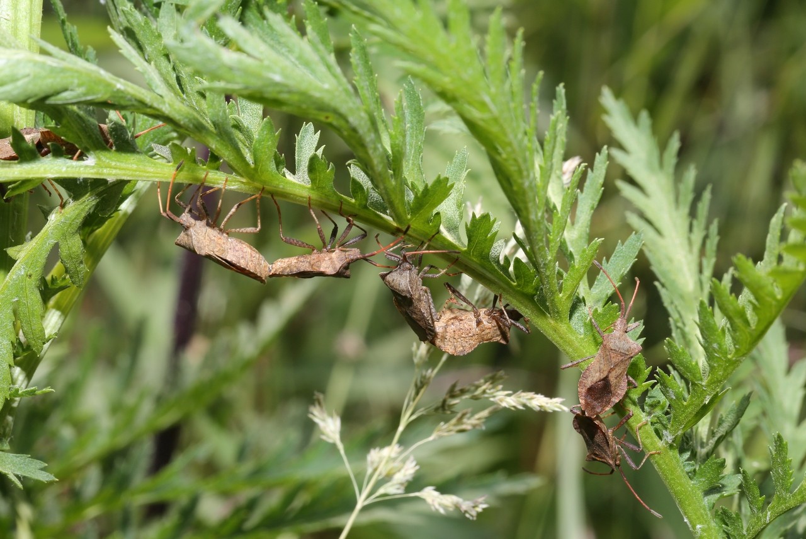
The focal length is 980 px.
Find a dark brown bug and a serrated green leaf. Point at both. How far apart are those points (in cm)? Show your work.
Dark brown bug: pixel (609, 362), depth ≈ 13.0 cm
Serrated green leaf: pixel (414, 134), depth ≈ 12.5 cm
Offset across the image ≈ 3.9 cm
Depth offset = 13.0 − 12.5 = 0.5 cm
Straight-line distance = √(offset across the image² + depth offset²) = √(3.9² + 0.5²) = 3.9 cm
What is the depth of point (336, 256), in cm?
15.7
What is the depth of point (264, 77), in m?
0.108
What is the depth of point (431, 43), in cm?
10.8
